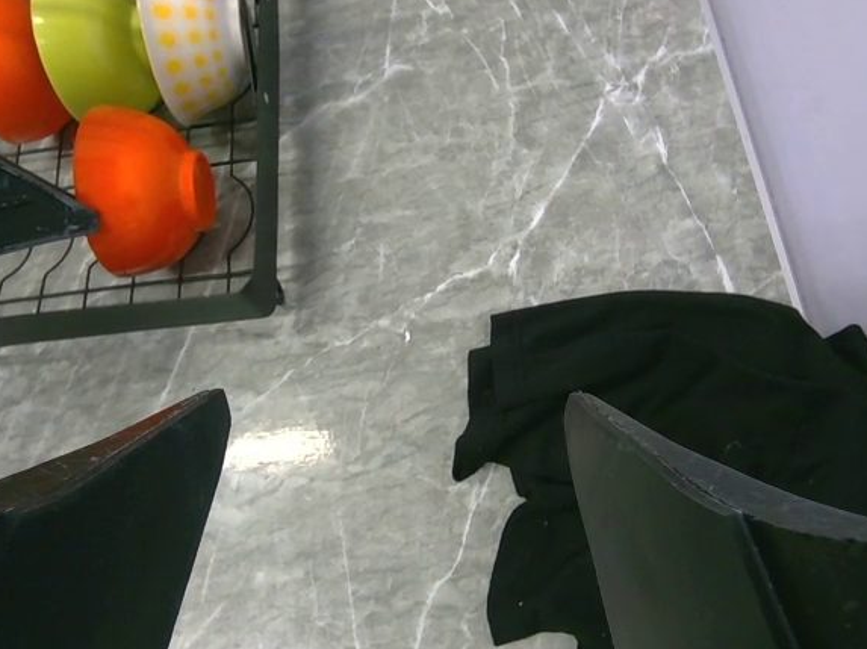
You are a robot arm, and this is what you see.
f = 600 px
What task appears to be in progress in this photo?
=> Possibly handling or folding a cloth
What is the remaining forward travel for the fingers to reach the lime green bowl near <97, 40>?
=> 32.3 centimeters.
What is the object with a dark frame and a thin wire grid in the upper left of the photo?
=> It is a rack holding several bowls.
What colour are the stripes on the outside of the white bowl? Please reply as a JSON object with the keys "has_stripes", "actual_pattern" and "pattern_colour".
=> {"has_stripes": false, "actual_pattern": "dots", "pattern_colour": "yellow"}
